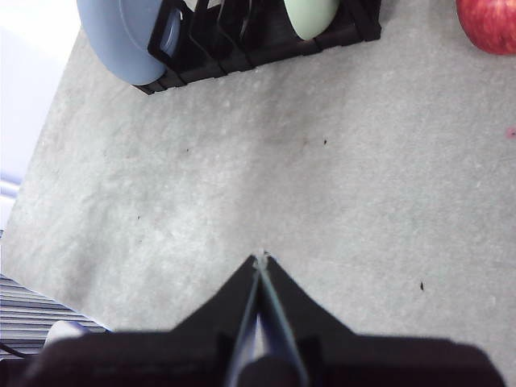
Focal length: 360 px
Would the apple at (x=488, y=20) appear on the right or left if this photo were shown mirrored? left
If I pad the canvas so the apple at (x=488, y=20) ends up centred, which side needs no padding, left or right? left
